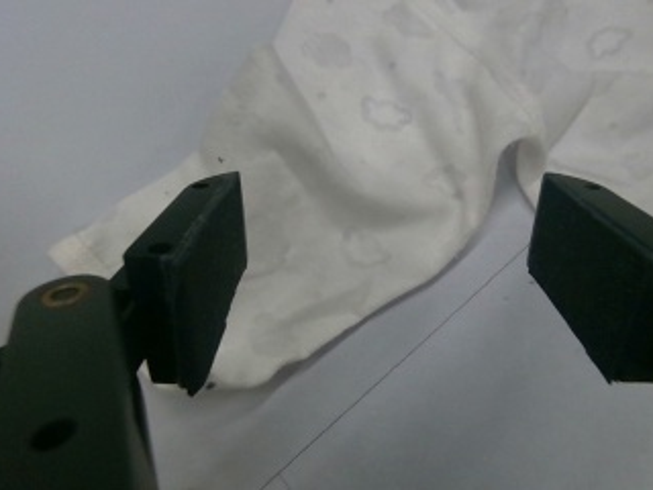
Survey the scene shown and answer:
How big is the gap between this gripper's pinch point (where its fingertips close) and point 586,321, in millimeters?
50

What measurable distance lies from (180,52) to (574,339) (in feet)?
0.61

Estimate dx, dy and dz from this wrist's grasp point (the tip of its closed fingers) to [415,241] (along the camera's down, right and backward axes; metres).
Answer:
(0.004, 0.019, -0.050)

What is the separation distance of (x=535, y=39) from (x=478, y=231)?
0.276 feet

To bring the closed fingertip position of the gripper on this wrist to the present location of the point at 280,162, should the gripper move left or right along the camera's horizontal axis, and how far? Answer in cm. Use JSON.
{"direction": "left", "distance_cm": 3.0}

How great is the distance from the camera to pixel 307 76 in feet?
0.58

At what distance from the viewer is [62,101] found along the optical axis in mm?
179

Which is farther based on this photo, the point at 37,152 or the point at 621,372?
the point at 37,152

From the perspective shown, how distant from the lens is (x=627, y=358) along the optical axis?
0.258ft

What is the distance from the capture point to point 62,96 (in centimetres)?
18.0

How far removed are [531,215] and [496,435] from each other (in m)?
0.08

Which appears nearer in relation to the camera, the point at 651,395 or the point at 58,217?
the point at 651,395

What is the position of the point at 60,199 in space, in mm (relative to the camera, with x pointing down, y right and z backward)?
(-17, -97, -169)

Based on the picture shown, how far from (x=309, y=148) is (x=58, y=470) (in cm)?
13.7

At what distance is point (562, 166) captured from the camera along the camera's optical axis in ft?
0.52

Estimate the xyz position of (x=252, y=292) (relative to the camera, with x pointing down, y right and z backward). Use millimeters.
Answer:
(17, -25, -156)

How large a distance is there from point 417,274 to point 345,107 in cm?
7.1

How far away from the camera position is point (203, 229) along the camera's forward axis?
89 millimetres

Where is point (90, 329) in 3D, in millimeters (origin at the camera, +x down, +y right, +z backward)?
(13, -35, -68)

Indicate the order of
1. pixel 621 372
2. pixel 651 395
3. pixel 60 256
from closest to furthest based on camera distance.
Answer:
pixel 621 372 < pixel 651 395 < pixel 60 256

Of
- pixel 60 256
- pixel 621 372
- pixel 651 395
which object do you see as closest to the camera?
pixel 621 372

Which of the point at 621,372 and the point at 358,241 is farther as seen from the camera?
the point at 358,241

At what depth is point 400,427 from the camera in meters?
0.14

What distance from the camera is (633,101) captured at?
160 mm

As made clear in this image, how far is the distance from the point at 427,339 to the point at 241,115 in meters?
0.11

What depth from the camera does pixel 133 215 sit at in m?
0.17

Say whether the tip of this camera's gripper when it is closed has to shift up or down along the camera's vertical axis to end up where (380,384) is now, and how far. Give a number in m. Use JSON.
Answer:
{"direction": "down", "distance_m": 0.051}
